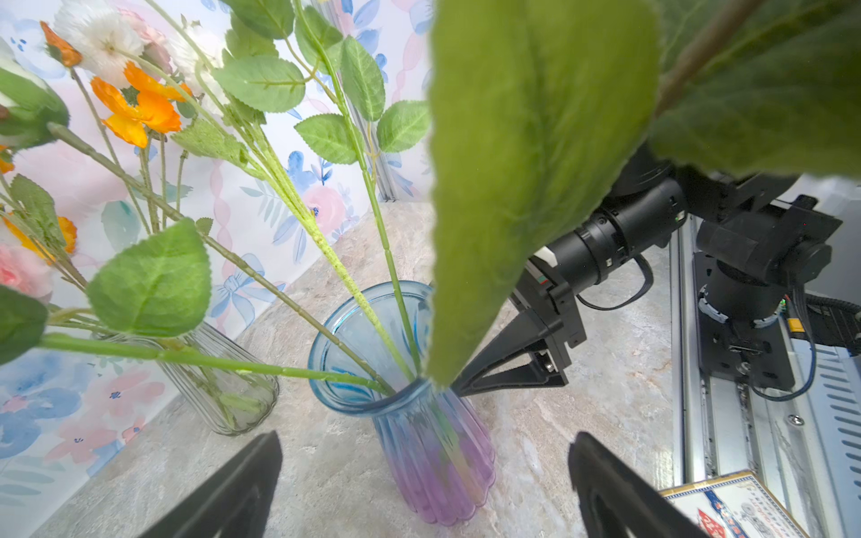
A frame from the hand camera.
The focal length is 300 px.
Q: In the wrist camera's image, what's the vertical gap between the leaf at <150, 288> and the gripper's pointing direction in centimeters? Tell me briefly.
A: I'd say 3.8cm up.
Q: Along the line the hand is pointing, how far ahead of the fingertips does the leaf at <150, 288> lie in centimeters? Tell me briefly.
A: Estimated 2.8cm.
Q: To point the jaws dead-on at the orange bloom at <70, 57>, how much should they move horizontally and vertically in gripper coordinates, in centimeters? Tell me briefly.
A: You'd move 28.6cm left and 12.5cm up.
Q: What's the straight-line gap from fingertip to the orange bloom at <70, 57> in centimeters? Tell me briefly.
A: That's about 38.8cm.
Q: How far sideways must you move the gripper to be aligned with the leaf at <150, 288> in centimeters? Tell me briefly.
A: Should be 9.4cm left.
